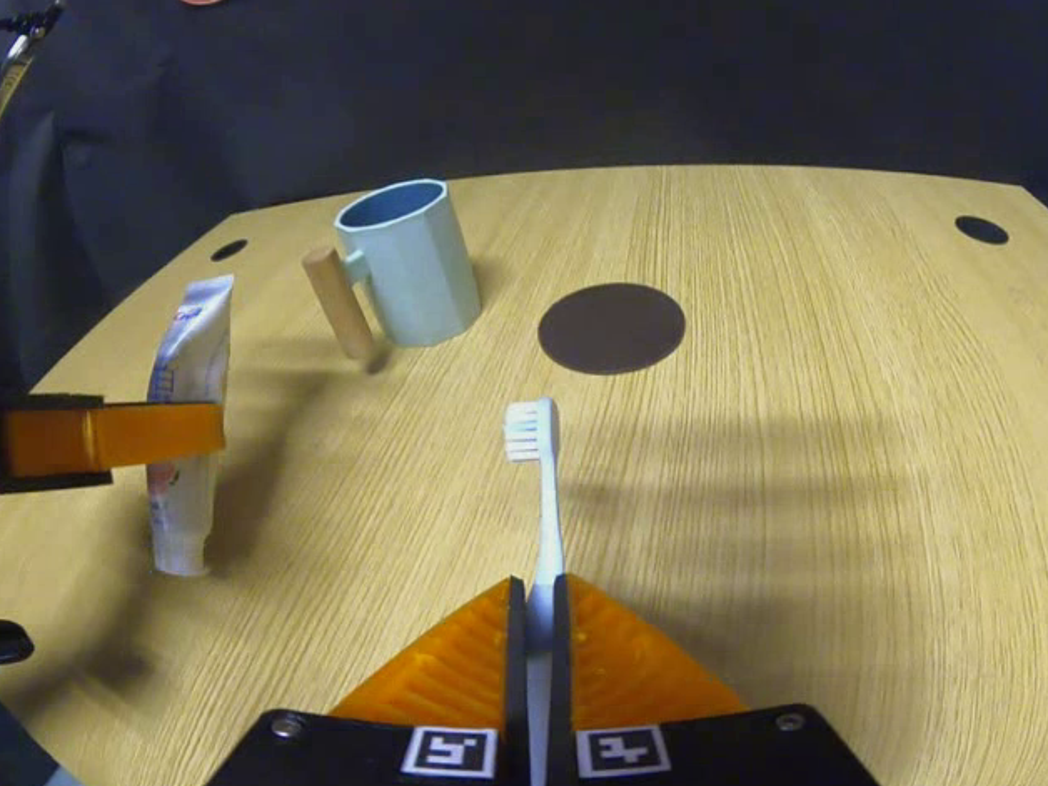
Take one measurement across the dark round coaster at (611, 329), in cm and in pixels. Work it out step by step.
True span ≈ 9.4 cm
Edges: (538, 328), (686, 328)
Span in the image = 686 - 538 = 148 px
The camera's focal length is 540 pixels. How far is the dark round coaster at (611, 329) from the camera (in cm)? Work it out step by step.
Distance from the camera = focal length · true span / span in the image = 540 · 9.4 / 148 = 34.3 cm
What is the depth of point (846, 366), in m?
0.27
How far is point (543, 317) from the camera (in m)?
0.35
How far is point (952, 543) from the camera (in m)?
0.17
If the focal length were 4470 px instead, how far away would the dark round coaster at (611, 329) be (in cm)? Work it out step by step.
Distance from the camera = focal length · true span / span in the image = 4470 · 9.4 / 148 = 283.9 cm
